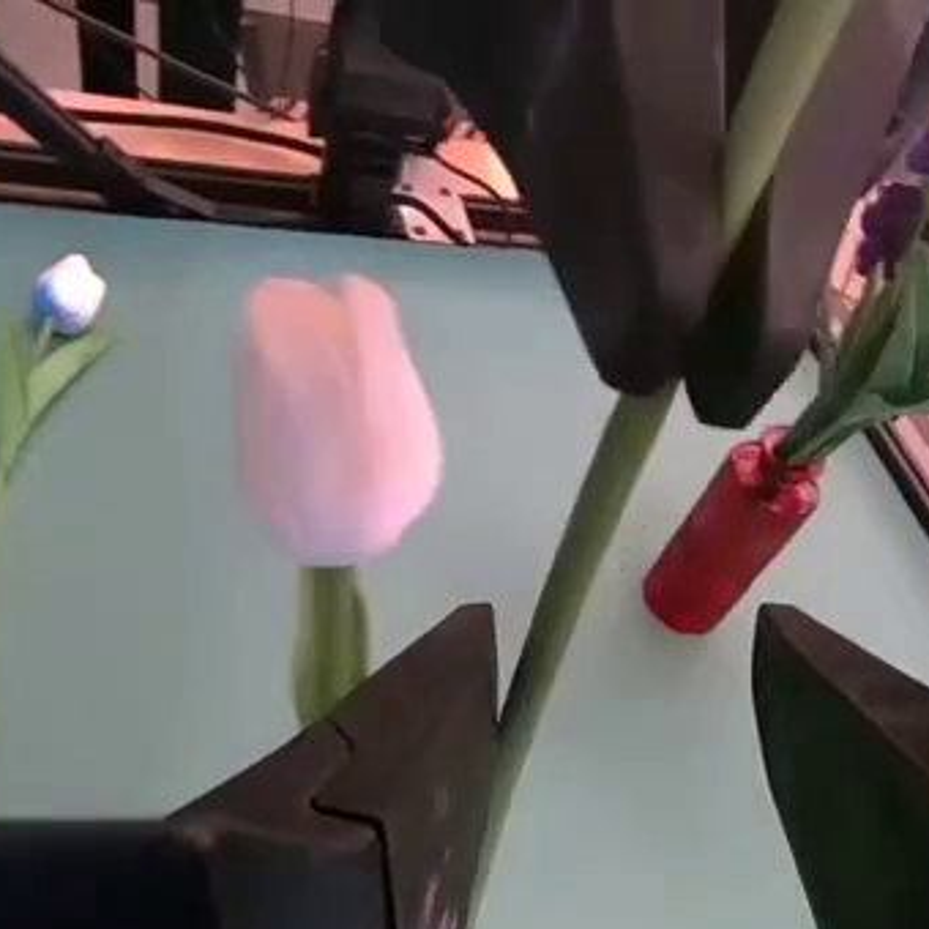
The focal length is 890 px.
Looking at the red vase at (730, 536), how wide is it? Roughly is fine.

5 cm

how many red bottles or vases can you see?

just one

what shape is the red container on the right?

It's roughly a cylinder with an open top.

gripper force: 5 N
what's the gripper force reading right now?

The gripper force reads 5 N.

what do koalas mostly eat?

Koalas mostly eat eucalyptus leaves.

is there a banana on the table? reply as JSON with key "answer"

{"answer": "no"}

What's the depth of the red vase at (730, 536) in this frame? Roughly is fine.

46 cm

